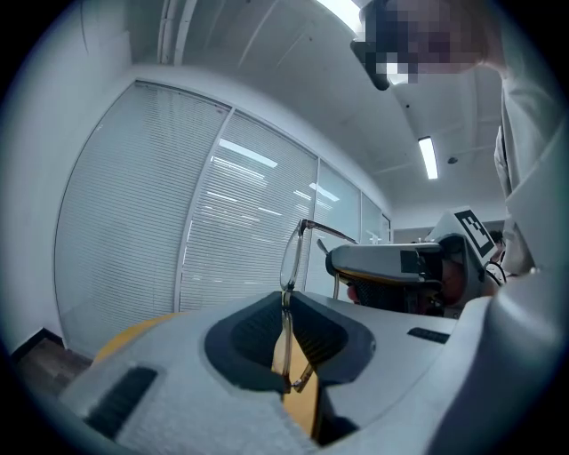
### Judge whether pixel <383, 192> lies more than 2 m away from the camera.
Yes

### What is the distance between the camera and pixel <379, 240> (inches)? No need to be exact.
93

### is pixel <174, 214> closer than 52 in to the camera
Yes

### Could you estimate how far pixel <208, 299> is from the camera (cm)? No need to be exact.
79

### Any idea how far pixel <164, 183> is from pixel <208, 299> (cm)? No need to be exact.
83

